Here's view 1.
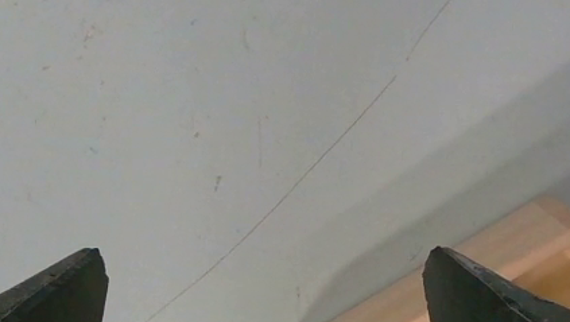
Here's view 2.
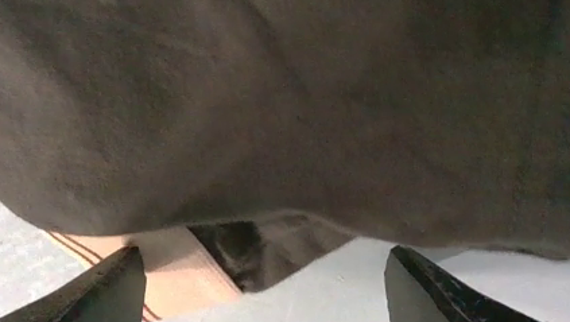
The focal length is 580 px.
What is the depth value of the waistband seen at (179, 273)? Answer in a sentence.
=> The waistband seen at (179, 273) lies at roughly 0.154m from the camera.
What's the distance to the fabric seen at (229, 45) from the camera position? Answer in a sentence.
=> The fabric seen at (229, 45) lies at roughly 0.109m from the camera.
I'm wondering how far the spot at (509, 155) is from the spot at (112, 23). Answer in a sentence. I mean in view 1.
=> The spot at (509, 155) lies at a distance from the spot at (112, 23) of about 0.205m.
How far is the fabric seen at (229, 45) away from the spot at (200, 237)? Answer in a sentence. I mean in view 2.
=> The actual distance between the fabric seen at (229, 45) and the spot at (200, 237) is close to 0.056m.
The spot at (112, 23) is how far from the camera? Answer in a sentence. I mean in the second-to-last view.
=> The distance between the lens and the spot at (112, 23) is 0.293m.
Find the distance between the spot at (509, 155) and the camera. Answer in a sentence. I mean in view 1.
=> The spot at (509, 155) appears at a camera distance of 0.277m.
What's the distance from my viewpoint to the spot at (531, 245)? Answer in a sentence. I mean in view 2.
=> Measured from the camera, the spot at (531, 245) is 0.112m away.
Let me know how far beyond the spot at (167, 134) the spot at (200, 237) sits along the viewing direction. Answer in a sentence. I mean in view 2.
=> The additional distance from the camera to the spot at (200, 237), beyond the spot at (167, 134), is 0.033m.
